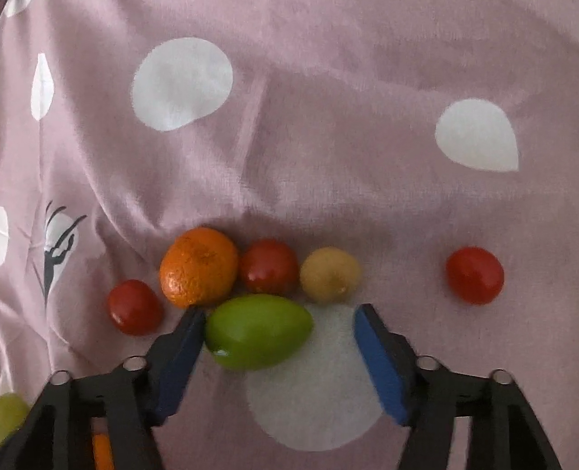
Prompt: Give the depth of the bright green mango seen at [259, 330] relative to the camera.
Response: Roughly 10.0 cm.

Prompt: How much distance separates the camera from point [390, 107]?
Response: Somewhere near 15.3 cm.

Prompt: From this vantage point, how far off is the small yellow fruit seen at [330, 275]?
Response: Looks like 11.5 cm.

Prompt: how far apart the bright green mango seen at [259, 330] and the small yellow fruit seen at [330, 275]
Response: Approximately 3.7 cm.

Prompt: Which lies at a shorter distance from the camera: point [484, 245] or point [170, 34]?
Response: Pretty sure it's point [484, 245].

Prompt: From where this photo was taken, how far away is point [202, 328]?
Response: Maybe 10.4 cm.

Prompt: What is the Euclidean distance between point [202, 328] and point [390, 107]?
Response: Around 16.1 cm, point to point.

Prompt: depth from camera for point [292, 94]
Response: I'd say 14.8 cm.

